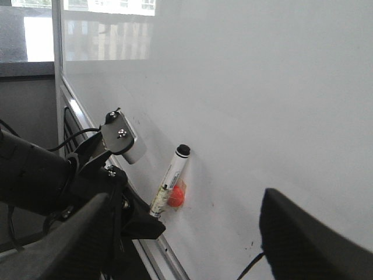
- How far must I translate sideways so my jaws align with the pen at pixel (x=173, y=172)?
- left: 15 mm
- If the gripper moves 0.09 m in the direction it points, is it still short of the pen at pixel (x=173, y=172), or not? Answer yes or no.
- yes
